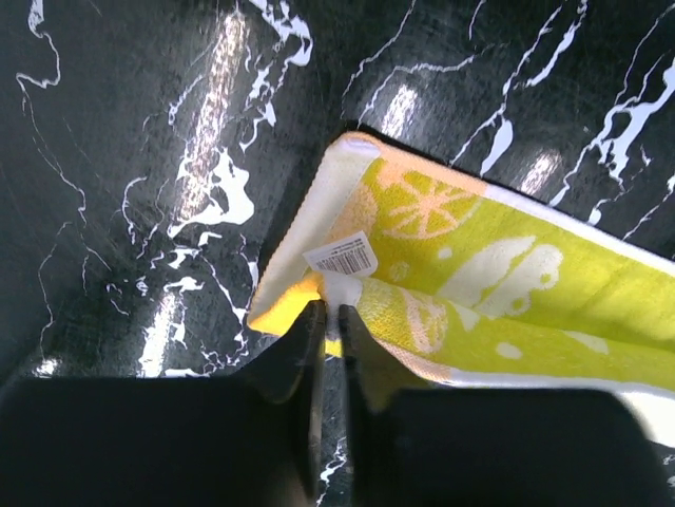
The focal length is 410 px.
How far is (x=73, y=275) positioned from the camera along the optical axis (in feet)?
0.75

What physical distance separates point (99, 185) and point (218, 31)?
0.10m

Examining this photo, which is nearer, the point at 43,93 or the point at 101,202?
the point at 43,93

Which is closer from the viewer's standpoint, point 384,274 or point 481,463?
point 481,463

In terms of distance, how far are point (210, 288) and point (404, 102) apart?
0.14 m

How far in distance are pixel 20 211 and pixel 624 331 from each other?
34.8 cm

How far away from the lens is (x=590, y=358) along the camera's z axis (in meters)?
0.23

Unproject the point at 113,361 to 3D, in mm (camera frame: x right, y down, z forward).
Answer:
(-147, 68, 266)

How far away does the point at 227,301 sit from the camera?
23.9 cm

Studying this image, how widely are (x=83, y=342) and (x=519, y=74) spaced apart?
0.28 meters

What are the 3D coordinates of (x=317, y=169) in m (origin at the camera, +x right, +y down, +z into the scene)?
(-0.010, -0.042, 0.196)

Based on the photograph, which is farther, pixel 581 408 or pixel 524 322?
pixel 524 322

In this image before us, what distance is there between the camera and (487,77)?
0.17 metres

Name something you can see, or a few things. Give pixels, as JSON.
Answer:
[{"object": "white barcode label", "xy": [341, 255]}]

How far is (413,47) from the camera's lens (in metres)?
0.17

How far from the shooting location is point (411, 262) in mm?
223

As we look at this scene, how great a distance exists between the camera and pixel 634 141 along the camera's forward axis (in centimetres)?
19.0

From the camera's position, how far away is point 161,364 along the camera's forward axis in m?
0.27
